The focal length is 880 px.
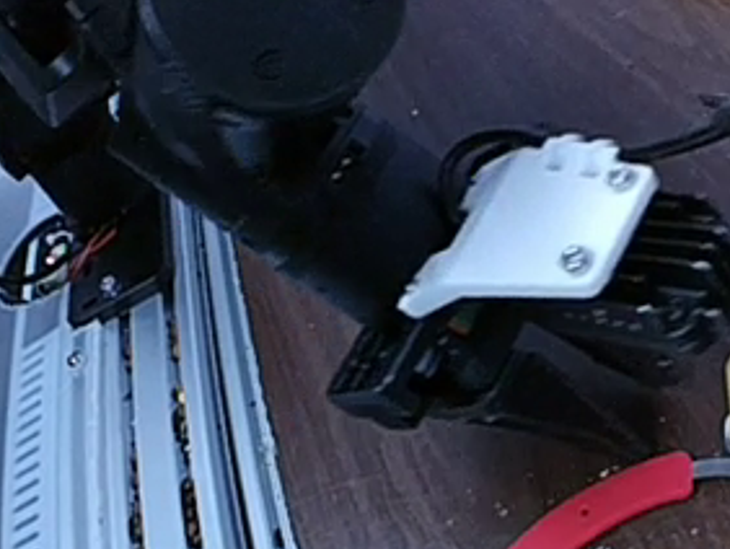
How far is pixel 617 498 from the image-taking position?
0.940 ft

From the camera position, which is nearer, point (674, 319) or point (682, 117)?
point (674, 319)

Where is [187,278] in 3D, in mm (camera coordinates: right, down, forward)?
(-98, 1, 482)

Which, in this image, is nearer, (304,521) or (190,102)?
(190,102)

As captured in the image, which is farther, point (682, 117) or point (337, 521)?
point (682, 117)

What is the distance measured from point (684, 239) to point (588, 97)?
0.885ft

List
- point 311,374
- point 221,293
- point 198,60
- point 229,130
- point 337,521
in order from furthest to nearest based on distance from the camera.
1. point 221,293
2. point 311,374
3. point 337,521
4. point 229,130
5. point 198,60

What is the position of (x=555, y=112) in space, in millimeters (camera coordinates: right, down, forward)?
(98, -86, 450)

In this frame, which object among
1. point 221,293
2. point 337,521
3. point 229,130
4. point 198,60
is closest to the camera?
point 198,60

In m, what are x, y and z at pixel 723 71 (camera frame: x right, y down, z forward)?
(0.181, -0.108, 0.419)

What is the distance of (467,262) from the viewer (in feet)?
0.73

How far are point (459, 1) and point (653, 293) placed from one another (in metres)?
0.43

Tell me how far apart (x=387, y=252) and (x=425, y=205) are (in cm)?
1.8

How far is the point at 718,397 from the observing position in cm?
29.8

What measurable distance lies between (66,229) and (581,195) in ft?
1.48

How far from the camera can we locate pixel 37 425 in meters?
0.45

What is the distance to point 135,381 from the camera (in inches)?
17.48

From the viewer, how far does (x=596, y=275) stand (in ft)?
0.63

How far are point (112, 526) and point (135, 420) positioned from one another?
0.06 meters

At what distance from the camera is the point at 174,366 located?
0.44 m

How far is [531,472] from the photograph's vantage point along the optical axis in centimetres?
31.1

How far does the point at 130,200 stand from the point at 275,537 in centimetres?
27.2

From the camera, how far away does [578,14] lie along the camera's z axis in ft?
1.66
